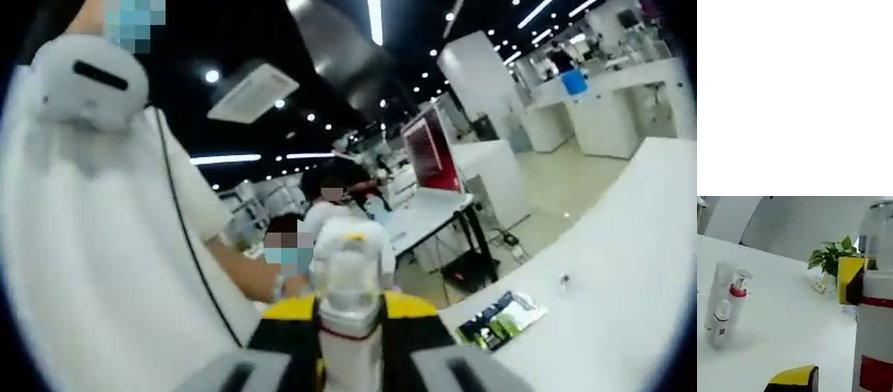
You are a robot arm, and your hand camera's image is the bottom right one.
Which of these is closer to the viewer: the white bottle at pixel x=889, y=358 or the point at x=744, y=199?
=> The white bottle at pixel x=889, y=358 is closer to the camera.
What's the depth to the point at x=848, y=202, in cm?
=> The point at x=848, y=202 sits about 258.4cm away.
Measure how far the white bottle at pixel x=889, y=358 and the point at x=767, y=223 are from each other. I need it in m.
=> I get 3.684m.
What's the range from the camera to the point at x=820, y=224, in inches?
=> Approximately 111.5in.
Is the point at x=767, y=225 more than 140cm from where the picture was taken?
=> Yes
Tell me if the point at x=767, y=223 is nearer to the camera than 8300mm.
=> Yes
